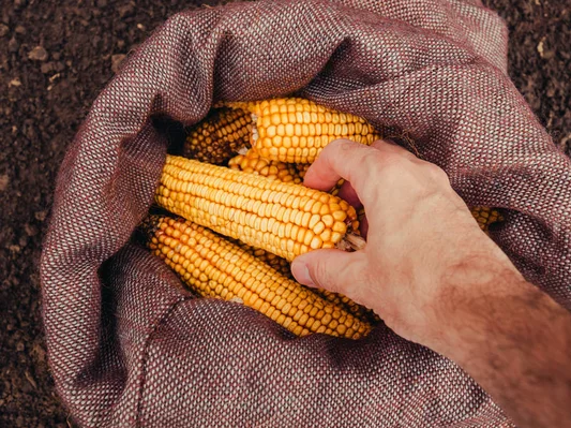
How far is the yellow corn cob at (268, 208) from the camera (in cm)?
55.2
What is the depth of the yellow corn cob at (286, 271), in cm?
61.3
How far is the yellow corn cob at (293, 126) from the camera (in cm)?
57.0
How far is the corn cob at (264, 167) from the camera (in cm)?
61.0
